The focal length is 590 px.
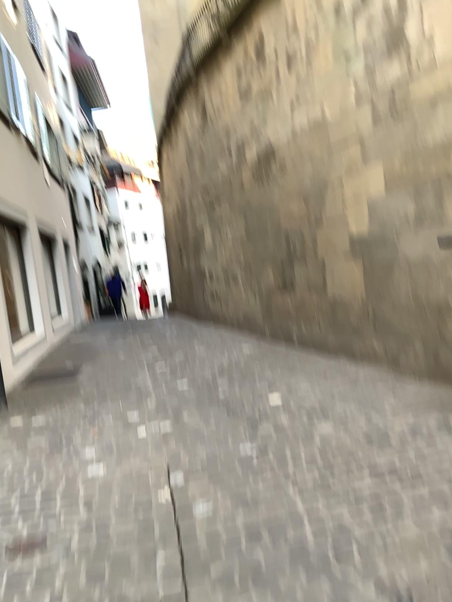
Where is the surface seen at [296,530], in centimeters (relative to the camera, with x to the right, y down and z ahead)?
(34, 110, 280)

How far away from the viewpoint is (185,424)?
15.7 feet

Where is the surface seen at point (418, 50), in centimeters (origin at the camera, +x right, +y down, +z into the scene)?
(142, -184, 438)

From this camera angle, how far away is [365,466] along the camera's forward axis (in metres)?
3.52

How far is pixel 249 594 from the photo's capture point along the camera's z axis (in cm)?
229

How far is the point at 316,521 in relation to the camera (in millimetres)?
2865

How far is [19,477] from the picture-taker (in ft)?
12.6

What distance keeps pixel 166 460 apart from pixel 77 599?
1671mm

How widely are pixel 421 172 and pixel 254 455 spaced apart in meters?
2.41

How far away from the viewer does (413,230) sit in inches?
179

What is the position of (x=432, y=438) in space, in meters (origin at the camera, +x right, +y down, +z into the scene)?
(1.35, 0.90, 3.83)

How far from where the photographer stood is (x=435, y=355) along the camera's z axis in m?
4.45

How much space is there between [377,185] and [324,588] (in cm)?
351

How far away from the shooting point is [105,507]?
3.27 m

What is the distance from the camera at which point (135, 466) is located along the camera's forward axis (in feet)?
12.9

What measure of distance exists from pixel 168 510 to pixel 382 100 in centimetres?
359
